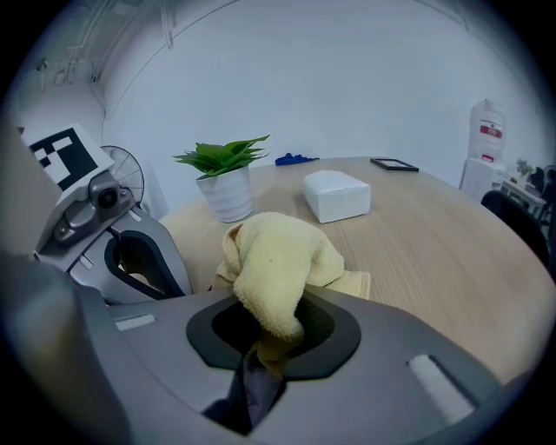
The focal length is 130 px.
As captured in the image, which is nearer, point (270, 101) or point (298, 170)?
point (298, 170)

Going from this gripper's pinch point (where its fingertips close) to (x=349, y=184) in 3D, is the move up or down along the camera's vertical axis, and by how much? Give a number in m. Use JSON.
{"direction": "up", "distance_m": 0.105}

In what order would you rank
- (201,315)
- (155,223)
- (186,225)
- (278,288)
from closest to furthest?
(201,315), (278,288), (155,223), (186,225)

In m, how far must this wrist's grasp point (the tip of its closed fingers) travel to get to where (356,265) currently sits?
0.098

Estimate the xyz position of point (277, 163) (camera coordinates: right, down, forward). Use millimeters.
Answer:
(1, -348, 800)

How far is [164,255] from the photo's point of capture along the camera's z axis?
0.096 meters

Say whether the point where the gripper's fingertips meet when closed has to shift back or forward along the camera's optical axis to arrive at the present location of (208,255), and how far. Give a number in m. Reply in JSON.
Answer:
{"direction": "forward", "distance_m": 0.078}

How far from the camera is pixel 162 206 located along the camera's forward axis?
1154mm

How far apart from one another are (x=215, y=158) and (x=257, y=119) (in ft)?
2.485

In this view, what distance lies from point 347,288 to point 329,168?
0.552 meters

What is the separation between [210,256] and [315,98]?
0.943 m

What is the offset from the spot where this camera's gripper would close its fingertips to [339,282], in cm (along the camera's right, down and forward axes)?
(6.5, 0.6, 0.3)

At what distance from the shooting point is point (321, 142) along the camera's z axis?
2.436 ft

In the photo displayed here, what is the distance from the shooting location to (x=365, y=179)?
0.360 meters

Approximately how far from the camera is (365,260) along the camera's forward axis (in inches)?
5.18

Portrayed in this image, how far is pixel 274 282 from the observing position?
0.073 m

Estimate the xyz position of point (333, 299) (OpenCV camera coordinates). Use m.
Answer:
(0.035, 0.050, 0.071)

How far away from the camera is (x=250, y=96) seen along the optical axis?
0.646m

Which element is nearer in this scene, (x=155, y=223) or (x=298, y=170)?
(x=155, y=223)

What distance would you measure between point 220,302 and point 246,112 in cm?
98.6

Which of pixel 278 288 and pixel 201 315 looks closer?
pixel 201 315

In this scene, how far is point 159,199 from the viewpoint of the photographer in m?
1.111

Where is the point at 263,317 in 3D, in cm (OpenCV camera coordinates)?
(-0.8, 5.8, 6.6)

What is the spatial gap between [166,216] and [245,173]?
1.186 ft

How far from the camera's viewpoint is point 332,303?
66mm

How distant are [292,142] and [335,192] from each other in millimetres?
746

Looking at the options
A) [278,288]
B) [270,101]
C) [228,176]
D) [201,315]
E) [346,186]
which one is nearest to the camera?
[201,315]
